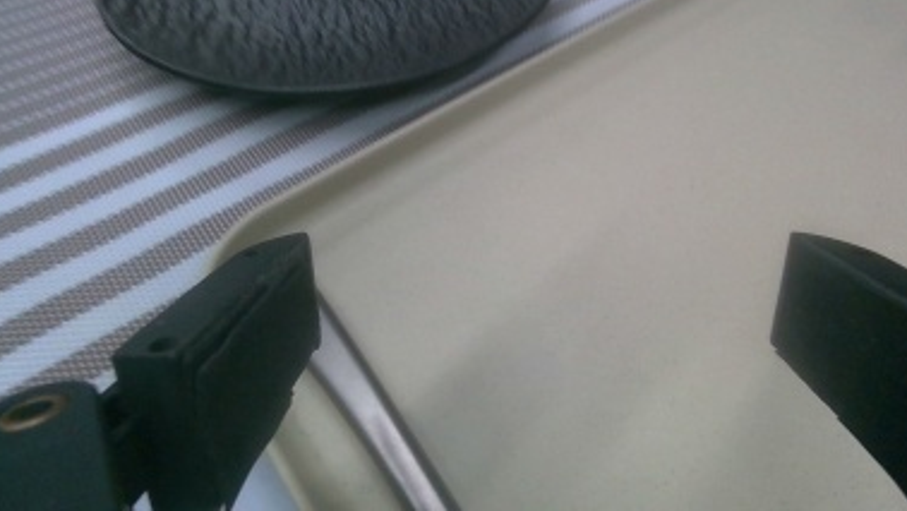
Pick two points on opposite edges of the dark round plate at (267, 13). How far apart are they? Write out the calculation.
True size ≈ 17.8 cm
Edge pixels: (101, 14), (536, 14)
Apparent size = 536 - 101 = 435 px
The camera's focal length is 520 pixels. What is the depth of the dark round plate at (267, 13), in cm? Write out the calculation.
Depth = focal length * true size / apparent size = 520 * 17.8 / 435 = 21.3 cm
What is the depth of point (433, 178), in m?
0.192
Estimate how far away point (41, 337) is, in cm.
15.5
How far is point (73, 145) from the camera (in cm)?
19.8
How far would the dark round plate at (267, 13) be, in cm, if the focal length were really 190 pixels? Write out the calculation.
Depth = focal length * true size / apparent size = 190 * 17.8 / 435 = 7.8 cm
